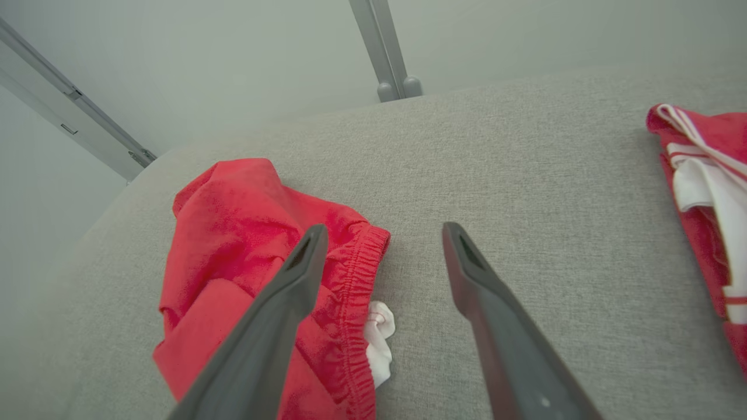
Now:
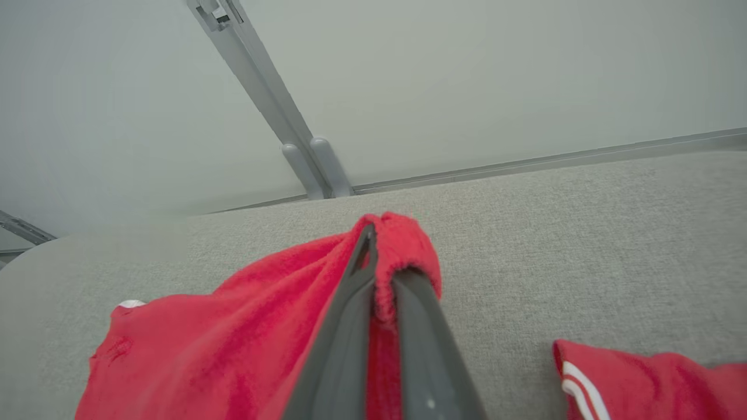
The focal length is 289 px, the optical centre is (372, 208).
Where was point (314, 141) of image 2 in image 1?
[407, 80]
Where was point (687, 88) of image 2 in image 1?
out of view
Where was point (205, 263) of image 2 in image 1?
[346, 123]
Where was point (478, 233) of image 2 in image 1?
[579, 84]
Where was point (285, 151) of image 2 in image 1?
[379, 90]
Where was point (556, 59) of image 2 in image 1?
out of view
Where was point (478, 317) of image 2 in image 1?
[582, 121]
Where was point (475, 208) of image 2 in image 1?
[576, 73]
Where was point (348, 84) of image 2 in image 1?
[448, 21]
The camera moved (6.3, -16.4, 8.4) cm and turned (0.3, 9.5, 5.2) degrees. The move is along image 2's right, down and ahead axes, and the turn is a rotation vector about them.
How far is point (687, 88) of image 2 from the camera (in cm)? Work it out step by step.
Match in image 1: out of view, so can't triangulate
Depth ≈ 47.5 cm
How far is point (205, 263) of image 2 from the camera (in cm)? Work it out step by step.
Match in image 1: (346, 123)
Lens distortion: small
Without the rotation = (346, 123) rotated by (-0.3, -9.5, -5.2) degrees = (289, 127)
Disparity in y = 127 - 263 = -136 px
Pixels from centre = 127 - 208 = -81 px
Depth = (focal length × move down - pixels from centre × move ahead) / disparity = (289 × (-16.4) - (-81) × 8.4) / (-136) = (-4739.6 - (-680.4)) / (-136) = -4059.2 / (-136) = 29.8 cm
